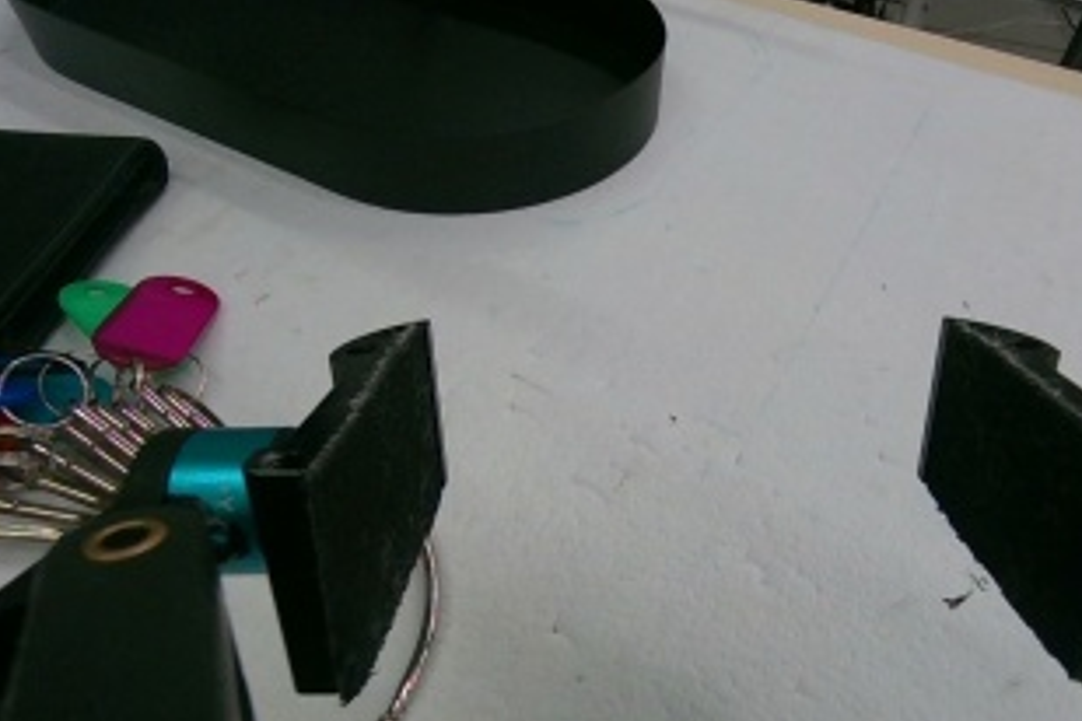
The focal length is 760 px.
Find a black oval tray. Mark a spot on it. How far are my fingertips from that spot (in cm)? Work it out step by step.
Where the fingertips would meet: at (683, 456), depth ≈ 11.2 cm
Black oval tray: at (355, 78), depth ≈ 31.5 cm
Ahead = object depth - fingertip depth = 31.5 - 11.2 = 20.3 cm
Right of the fingertips ≈ -12.0 cm
Down from the fingertips ≈ -14.5 cm
Total distance = √(ahead² + right² + down²) = √(20.3² + (-12.0)² + (-14.5)²) = 27.7 cm
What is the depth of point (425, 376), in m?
0.11
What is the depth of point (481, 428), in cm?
19.9
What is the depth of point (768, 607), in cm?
17.0
